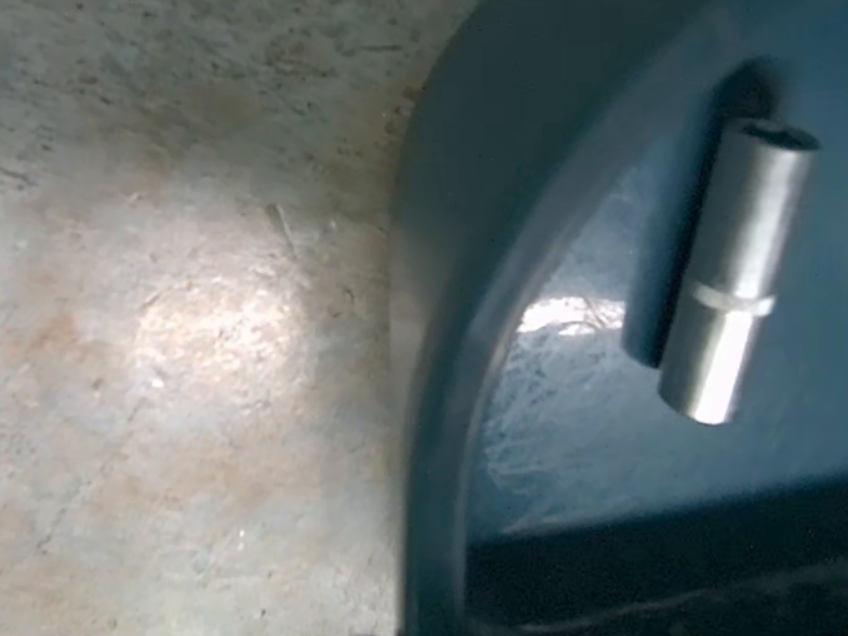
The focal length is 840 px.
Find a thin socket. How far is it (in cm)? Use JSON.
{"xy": [763, 153], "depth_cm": 13.3}
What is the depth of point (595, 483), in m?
0.16
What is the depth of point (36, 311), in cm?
12.7
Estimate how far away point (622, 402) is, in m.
0.15
